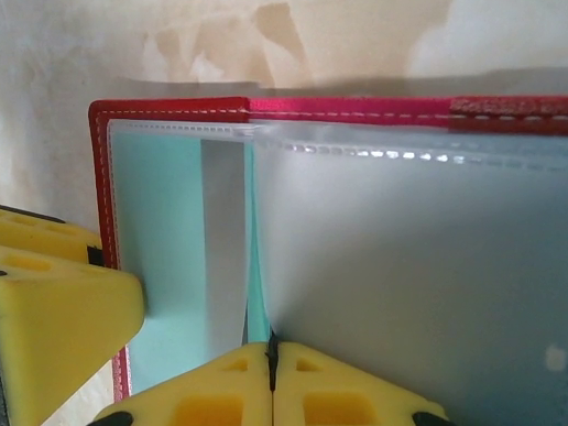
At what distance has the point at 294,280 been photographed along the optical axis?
0.279 ft

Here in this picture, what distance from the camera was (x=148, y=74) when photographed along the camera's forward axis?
0.116 metres

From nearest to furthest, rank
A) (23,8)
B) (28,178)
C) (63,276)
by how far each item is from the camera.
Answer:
(63,276) < (23,8) < (28,178)

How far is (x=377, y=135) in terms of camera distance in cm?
6.9

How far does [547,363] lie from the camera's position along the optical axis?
60 mm

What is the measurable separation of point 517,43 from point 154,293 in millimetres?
100

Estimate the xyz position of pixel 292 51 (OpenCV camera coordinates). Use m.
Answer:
(0.002, -0.032, 0.084)

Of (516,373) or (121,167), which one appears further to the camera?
(121,167)

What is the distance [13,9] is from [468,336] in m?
0.199

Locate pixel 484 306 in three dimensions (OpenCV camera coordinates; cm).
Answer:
(2.9, 1.4, 6.4)

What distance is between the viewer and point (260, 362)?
0.264ft

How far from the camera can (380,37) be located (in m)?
0.071

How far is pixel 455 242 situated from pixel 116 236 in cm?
9.5

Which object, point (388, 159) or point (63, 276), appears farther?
point (63, 276)

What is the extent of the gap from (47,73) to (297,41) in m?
0.120

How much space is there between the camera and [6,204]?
218 mm

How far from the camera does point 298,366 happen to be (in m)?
0.081

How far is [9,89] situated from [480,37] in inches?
7.81

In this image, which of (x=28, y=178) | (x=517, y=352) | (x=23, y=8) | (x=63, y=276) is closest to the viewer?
(x=517, y=352)

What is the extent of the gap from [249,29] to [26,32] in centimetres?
12.4

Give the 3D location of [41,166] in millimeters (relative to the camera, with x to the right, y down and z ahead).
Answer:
(-102, -19, 178)

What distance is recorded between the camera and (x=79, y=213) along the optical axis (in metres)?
0.160

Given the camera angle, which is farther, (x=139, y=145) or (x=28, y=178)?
(x=28, y=178)
